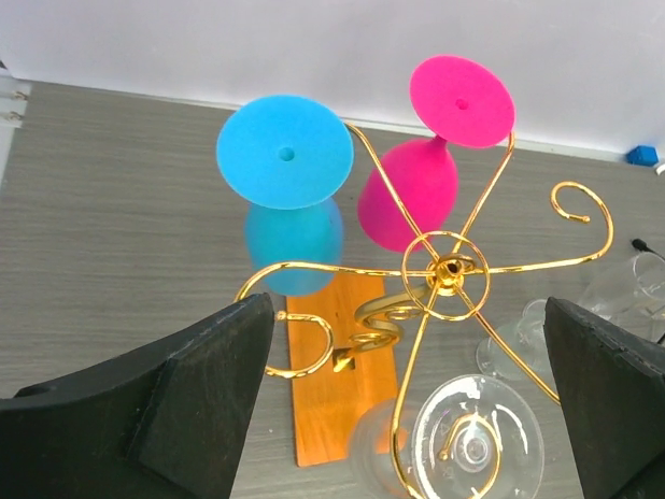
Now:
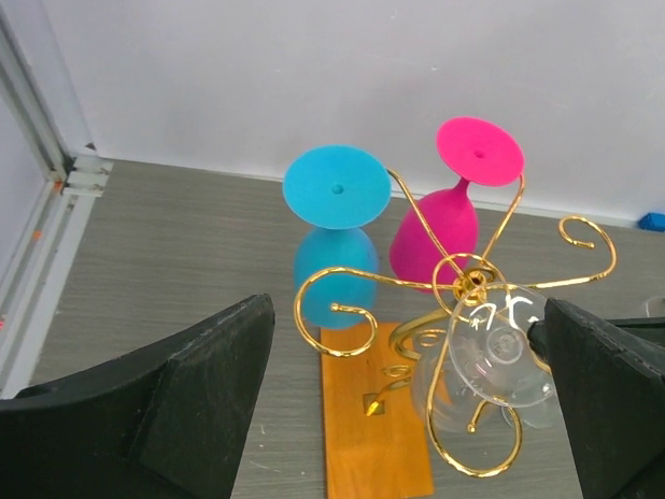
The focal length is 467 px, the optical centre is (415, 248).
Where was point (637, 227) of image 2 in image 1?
[625, 161]
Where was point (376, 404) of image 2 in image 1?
[345, 360]
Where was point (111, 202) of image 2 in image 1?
[34, 135]
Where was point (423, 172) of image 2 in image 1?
[395, 95]
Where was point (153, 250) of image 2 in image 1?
[90, 192]
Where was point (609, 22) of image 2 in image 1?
out of view
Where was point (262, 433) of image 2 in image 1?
hidden
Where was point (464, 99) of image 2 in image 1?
[445, 17]
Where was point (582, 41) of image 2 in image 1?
out of view
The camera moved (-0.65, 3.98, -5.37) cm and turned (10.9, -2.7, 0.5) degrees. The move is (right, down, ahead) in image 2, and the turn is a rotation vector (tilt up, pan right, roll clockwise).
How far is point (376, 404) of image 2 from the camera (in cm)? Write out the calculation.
Same point in image 1: (345, 360)
Lens distortion: small
With the camera's turn undone = (345, 360) rotated by (-10.9, 2.7, -0.5) degrees = (365, 459)
Disparity in y = 459 - 404 = 55 px
Pixels from centre = 459 - 248 = 211 px
Depth = (focal length * move down - pixels from centre * move ahead) / disparity = (467 * 3.98 - 211 * (-5.37)) / 55 = (1858.66 - (-1133.07)) / 55 = 2991.73 / 55 = 54.4 cm
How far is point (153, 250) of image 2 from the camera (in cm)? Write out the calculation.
Same point in image 1: (90, 192)
Lens distortion: small
With the camera's turn undone = (90, 192) rotated by (-10.9, 2.7, -0.5) degrees = (123, 284)
Disparity in y = 284 - 250 = 34 px
Pixels from centre = 284 - 248 = 36 px
Depth = (focal length * move down - pixels from centre * move ahead) / disparity = (467 * 3.98 - 36 * (-5.37)) / 34 = (1858.66 - (-193.32)) / 34 = 2051.98 / 34 = 60.4 cm
